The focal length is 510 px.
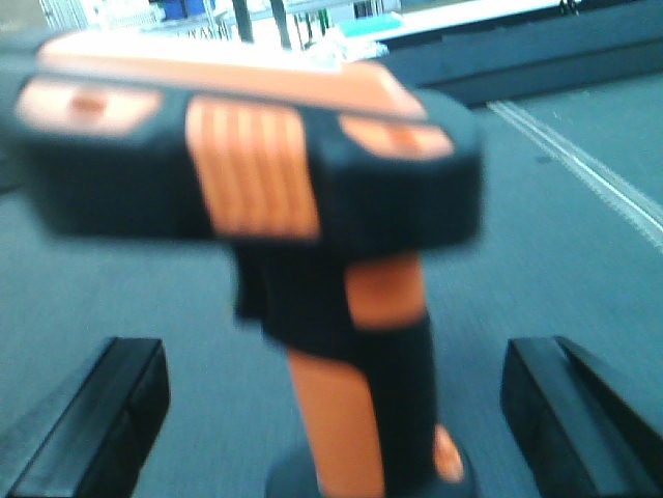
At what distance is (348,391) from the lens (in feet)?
0.434

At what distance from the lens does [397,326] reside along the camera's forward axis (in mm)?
125

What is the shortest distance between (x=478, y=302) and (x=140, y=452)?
23.9 cm

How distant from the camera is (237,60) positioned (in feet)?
0.350

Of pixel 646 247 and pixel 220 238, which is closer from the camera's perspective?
pixel 220 238

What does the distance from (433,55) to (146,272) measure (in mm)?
420

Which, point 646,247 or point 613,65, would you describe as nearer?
point 646,247

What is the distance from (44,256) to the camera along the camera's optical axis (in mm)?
485

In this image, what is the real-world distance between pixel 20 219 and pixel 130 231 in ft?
1.938

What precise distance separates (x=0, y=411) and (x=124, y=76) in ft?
0.937

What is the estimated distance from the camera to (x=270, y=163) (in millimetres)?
91

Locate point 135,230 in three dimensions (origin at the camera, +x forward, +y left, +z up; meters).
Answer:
(0.094, 0.036, 0.000)

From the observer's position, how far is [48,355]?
338 mm

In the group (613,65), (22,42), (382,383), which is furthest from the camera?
(613,65)

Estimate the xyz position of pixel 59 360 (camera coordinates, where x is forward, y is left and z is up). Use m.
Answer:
(0.330, 0.173, -0.082)

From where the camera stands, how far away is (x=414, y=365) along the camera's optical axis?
0.135 meters

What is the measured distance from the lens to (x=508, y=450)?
0.703 feet

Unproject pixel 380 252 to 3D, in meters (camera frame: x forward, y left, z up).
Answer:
(0.101, -0.010, -0.004)

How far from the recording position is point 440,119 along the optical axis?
10.3 centimetres

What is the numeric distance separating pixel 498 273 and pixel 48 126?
0.288 m

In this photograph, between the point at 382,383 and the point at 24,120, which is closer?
the point at 24,120

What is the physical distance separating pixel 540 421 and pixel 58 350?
13.10 inches

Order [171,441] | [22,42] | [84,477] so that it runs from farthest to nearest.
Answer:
[171,441] > [22,42] > [84,477]
